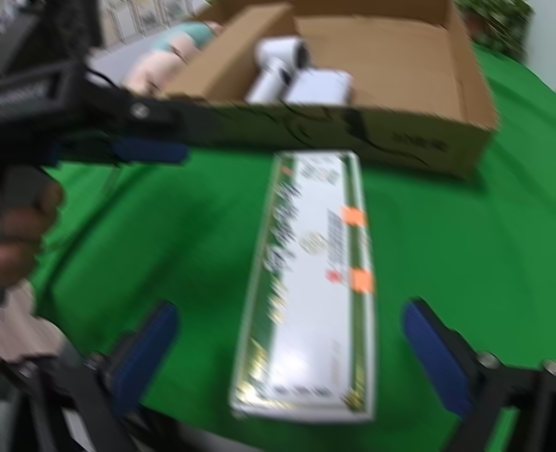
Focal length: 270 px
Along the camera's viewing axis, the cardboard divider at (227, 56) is 29.7 centimetres out.
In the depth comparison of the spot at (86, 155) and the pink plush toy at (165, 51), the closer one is the spot at (86, 155).
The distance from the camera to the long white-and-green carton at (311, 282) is 15.3 centimetres.
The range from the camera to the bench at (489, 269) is 16.6 centimetres.
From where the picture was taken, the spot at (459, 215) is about 20.3 centimetres away.
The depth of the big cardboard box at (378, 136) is 21.2 centimetres.
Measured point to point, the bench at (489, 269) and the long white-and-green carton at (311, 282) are 14.7 centimetres apart.
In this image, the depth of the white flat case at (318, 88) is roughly 28.3 centimetres.
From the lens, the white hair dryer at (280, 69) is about 30.1 centimetres away.
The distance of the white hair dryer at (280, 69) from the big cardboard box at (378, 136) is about 17.0 centimetres.
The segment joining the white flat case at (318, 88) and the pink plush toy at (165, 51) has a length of 22.1 centimetres.
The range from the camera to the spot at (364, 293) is 14.1 centimetres.
